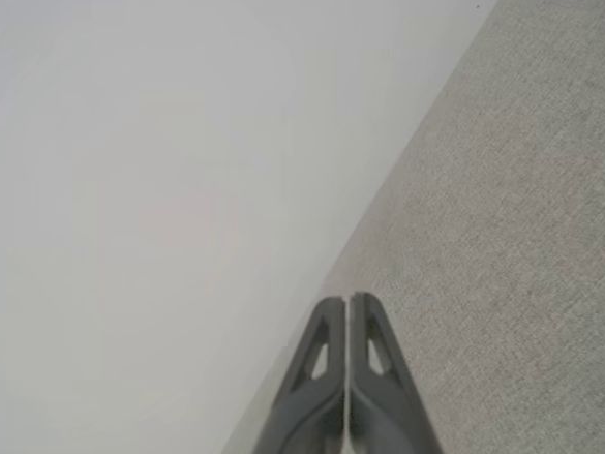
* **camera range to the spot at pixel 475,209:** 26.9 cm
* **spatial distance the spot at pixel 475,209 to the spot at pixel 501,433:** 11.7 cm
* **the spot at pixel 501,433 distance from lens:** 19.6 cm
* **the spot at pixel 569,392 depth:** 17.5 cm
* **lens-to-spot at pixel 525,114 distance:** 25.8 cm
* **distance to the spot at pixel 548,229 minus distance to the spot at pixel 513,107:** -6.3 cm
